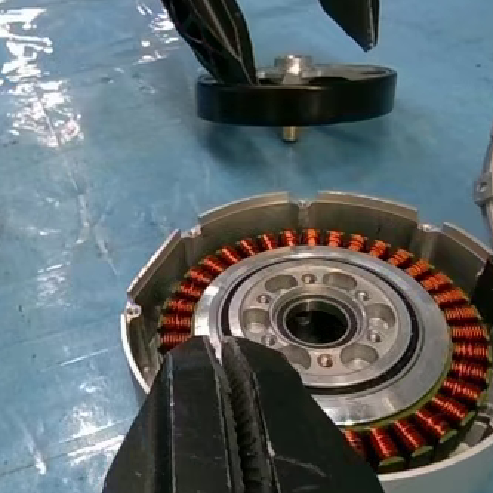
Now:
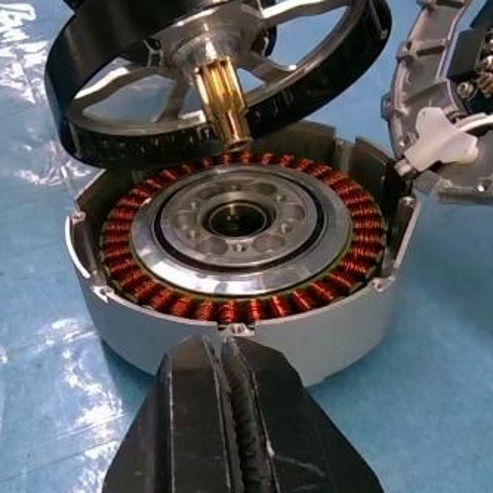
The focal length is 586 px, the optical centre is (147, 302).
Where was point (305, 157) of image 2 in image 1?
[380, 239]
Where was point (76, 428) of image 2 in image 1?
out of view
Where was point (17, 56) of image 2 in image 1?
[36, 95]
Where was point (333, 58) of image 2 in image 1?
moved
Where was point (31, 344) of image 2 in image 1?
[72, 449]
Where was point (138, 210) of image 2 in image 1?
[199, 301]
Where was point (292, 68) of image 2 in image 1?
moved
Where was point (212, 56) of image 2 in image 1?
moved
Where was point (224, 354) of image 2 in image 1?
on the gripper
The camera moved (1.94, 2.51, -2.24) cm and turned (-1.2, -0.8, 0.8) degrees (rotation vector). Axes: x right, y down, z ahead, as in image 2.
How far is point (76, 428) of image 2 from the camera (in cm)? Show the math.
In image 1: out of view, so can't triangulate
Depth ≈ 16.5 cm
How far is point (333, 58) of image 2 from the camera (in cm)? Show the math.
In image 1: it moved, so can't triangulate
Depth ≈ 16.4 cm
